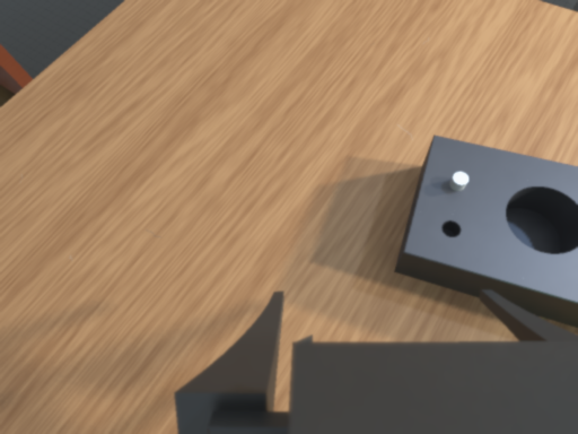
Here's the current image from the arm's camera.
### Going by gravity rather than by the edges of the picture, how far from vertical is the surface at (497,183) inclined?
90°.

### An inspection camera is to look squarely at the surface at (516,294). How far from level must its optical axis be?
0°.

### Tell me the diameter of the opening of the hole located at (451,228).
1.0 cm.

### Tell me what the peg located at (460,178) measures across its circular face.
0.8 cm.

